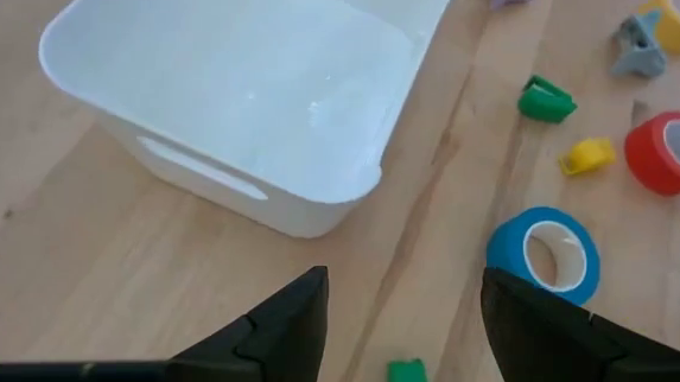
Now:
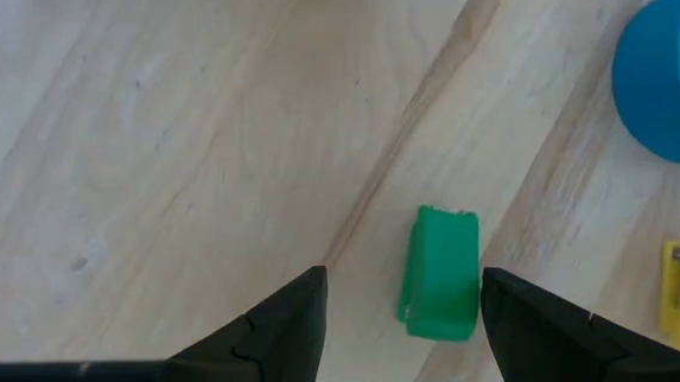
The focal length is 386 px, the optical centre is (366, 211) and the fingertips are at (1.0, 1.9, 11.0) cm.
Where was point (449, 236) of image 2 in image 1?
[409, 380]
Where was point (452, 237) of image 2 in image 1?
[411, 380]
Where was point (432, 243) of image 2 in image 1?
out of view
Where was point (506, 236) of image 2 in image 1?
[444, 374]
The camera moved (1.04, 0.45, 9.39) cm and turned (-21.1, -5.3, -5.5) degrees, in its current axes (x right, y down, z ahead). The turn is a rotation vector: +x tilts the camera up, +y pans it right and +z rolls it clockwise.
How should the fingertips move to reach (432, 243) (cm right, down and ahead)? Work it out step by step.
Same point in image 1: out of view, so can't triangulate
Depth by eye ≈ 11.1 cm
Right of the camera = (x - centre x) · depth / focal length = (432 - 366) · 11.1 / 386 = 1.9 cm
Down from the camera = (y - centre y) · depth / focal length = (243 - 211) · 11.1 / 386 = 0.9 cm
From the fingertips = (right, down, depth) - fingertips = (1.9, 0.9, 11.1) - (1.0, 1.9, 11.0) = (0.9, -1.0, 0.1) cm
Would closing now pinch that exact spot? yes
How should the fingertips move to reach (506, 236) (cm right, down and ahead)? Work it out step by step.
Same point in image 1: (444, 374)
Lens distortion: small
Corrected for the turn = (444, 374) rotated by (21.1, 5.3, 5.5) degrees = (466, 233)
Parallax in x = 466 - 506 = -40 px
Pixels from centre = 466 - 366 = 100 px
Depth = (focal length · move right - pixels from centre · move ahead) / parallax = (386 · 1.04 - 100 · 9.39) / (-40) = (401.44 - 939) / (-40) = -537.56 / (-40) = 13.4 cm
Right of the camera = (x - centre x) · depth / focal length = (506 - 366) · 13.4 / 386 = 4.9 cm
Down from the camera = (y - centre y) · depth / focal length = (236 - 211) · 13.4 / 386 = 0.9 cm
From the fingertips = (right, down, depth) - fingertips = (4.9, 0.9, 13.4) - (1.0, 1.9, 11.0) = (3.9, -1.0, 2.4) cm
Would closing now pinch that exact spot? no
